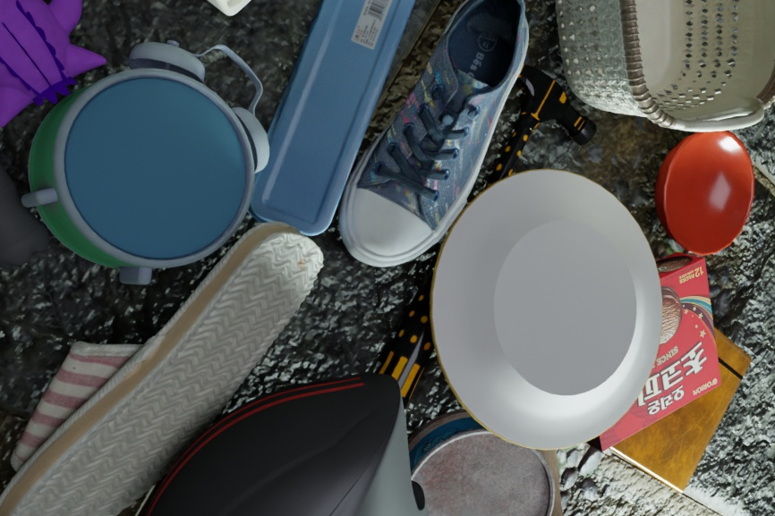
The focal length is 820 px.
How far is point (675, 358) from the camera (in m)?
0.744
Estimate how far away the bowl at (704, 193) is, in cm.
79.4
